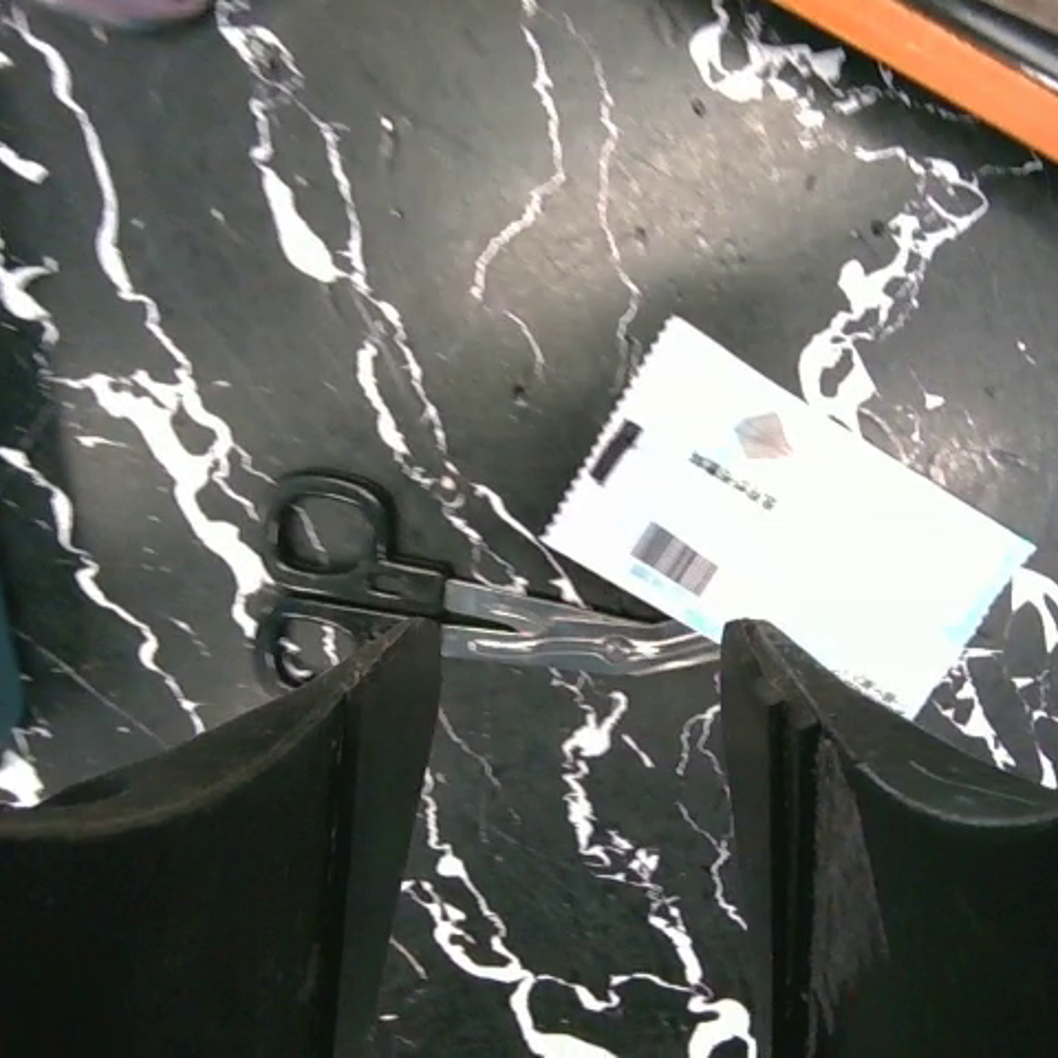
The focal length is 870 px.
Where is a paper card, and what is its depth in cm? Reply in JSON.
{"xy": [724, 501], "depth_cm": 20.3}
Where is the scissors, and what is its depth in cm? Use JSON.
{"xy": [362, 596], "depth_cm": 21.5}
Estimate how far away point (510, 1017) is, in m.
0.25
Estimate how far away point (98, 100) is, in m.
0.19
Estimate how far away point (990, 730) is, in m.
0.22
